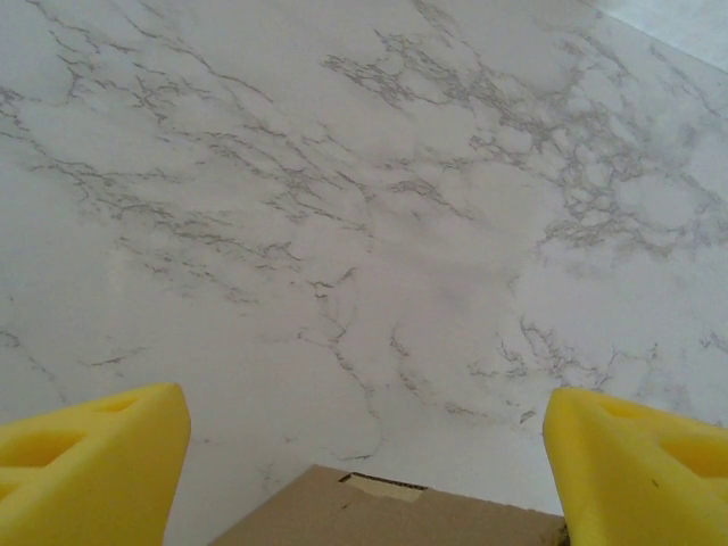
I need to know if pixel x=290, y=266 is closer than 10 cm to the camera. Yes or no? no
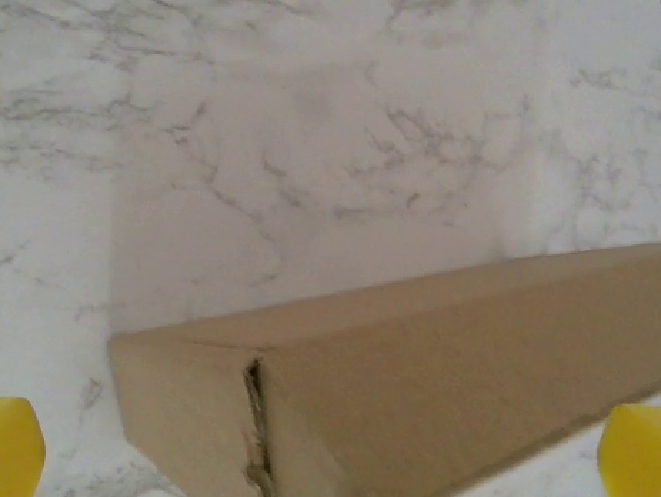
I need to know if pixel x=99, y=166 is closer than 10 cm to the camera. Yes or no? no
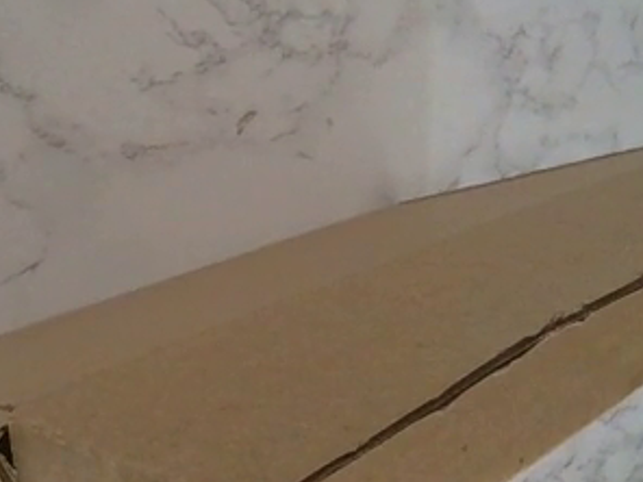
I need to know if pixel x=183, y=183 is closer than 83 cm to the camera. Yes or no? yes
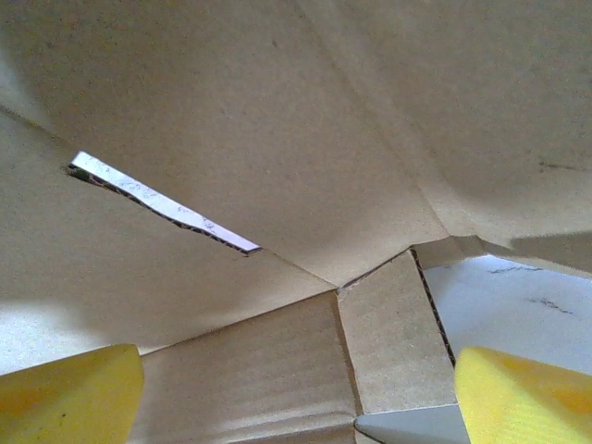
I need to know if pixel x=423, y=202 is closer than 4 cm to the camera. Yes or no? no
